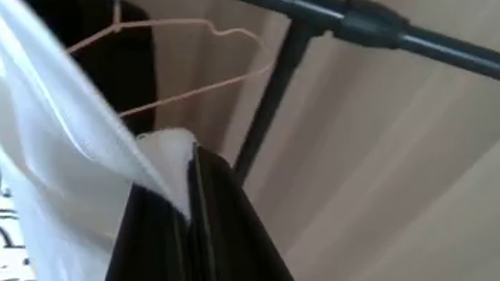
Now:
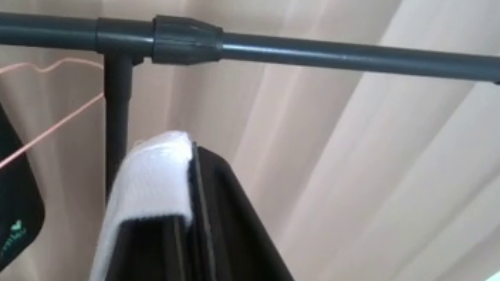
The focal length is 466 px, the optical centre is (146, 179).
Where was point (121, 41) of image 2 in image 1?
[312, 11]
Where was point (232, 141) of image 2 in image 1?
[357, 149]
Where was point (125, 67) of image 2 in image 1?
[303, 37]
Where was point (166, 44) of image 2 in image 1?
[354, 22]
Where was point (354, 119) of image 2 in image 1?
[494, 161]
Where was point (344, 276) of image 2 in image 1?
out of view
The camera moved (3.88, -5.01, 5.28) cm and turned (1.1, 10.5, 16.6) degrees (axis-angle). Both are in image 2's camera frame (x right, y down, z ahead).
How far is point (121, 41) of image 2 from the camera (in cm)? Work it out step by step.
Same point in image 1: (312, 11)
Lens distortion: small
Without the rotation = (312, 11) rotated by (-1.1, -10.5, -16.6) degrees = (171, 0)
Disparity in x = 171 - 121 = 50 px
Pixels from centre = 171 - 146 = 25 px
Depth = (focal length * move right - pixels from centre * move ahead) / disparity = (466 * 3.88 - 25 * 5.28) / 50 = (1808.08 - 132) / 50 = 1676.08 / 50 = 33.5 cm
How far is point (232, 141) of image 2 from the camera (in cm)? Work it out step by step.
Same point in image 1: (357, 149)
Lens distortion: small
Without the rotation = (357, 149) rotated by (-1.1, -10.5, -16.6) degrees = (247, 116)
Disparity in y = 116 - 141 = -25 px
Pixels from centre = 116 - 179 = -63 px
Depth = (focal length * move down - pixels from centre * move ahead) / disparity = (466 * (-5.01) - (-63) * 5.28) / (-25) = (-2334.66 - (-332.64)) / (-25) = -2002.02 / (-25) = 80.1 cm
